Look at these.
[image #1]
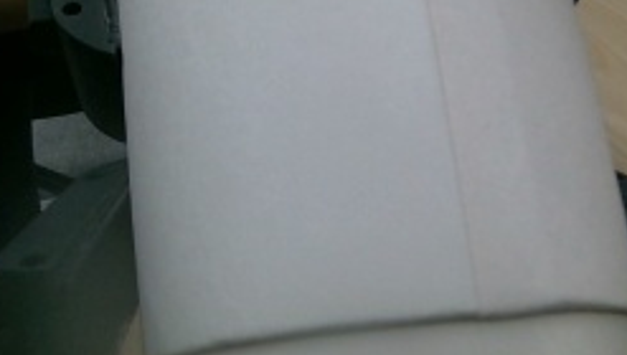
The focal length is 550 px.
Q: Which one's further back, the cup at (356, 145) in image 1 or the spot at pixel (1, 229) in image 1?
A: the spot at pixel (1, 229) in image 1
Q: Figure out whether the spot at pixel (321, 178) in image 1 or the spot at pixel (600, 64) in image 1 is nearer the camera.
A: the spot at pixel (321, 178) in image 1
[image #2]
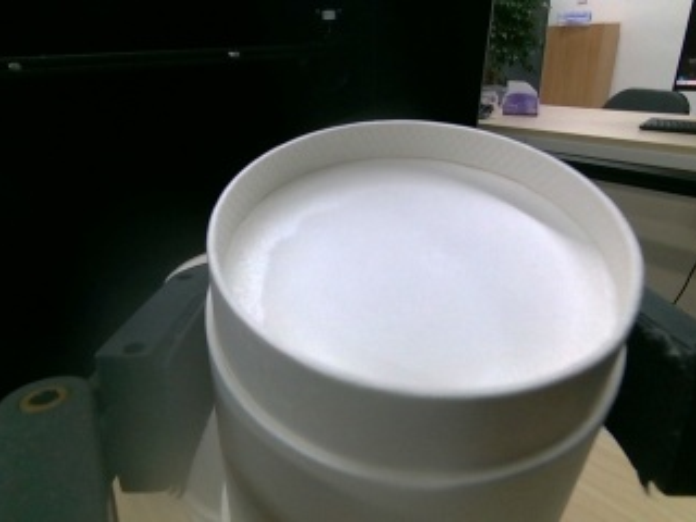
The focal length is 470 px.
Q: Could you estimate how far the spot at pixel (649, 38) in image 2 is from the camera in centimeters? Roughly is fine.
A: ~367 cm
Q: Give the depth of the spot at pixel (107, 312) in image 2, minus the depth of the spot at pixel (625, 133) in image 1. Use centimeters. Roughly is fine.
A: 114 cm
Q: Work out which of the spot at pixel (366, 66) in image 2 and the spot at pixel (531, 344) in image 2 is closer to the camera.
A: the spot at pixel (531, 344) in image 2
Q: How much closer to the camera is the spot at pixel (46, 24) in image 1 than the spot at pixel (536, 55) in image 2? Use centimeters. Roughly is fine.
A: 406 cm
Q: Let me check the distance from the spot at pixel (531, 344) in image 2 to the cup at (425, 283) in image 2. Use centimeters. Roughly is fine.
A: ~2 cm
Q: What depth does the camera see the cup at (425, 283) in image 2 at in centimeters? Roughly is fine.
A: ~8 cm
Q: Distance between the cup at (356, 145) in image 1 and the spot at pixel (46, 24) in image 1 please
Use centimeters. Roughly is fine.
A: ~5 cm
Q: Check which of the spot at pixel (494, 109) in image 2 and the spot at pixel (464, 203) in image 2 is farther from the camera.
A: the spot at pixel (494, 109) in image 2
